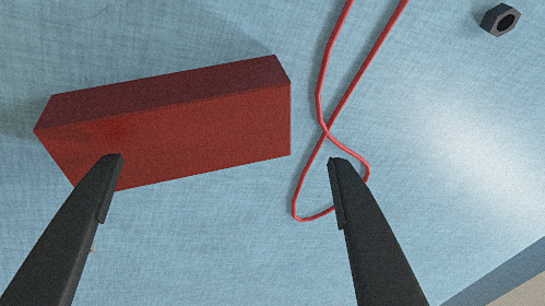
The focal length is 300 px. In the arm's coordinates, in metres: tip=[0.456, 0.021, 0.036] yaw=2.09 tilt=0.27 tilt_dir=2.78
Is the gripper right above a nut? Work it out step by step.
Nut: pixel (494, 18)
Spot straight below the gripper: (219, 133)
Error right in the picture ≈ 0.133 m
Error up in the picture ≈ 0.032 m
Picture right, in the arm's axes = (cos(yaw), sin(yaw)) = (cos(2.09), sin(2.09)) = (-0.496, 0.868)
Picture up, in the arm's axes = (-sin(yaw), cos(yaw)) = (-0.868, -0.496)
Move = error right · picture right + error up · picture up = 0.133 · (-0.496, 0.868) + 0.032 · (-0.868, -0.496) = (-0.094, 0.100) m
Target = tip + move = (0.456, 0.021) + (-0.094, 0.100) = (0.362, 0.121) m
Length of the move = √((-0.094)² + 0.100²) = 0.137 m
Lined up (within 0.02 m)? 0.137 ≥ 0.02, so no
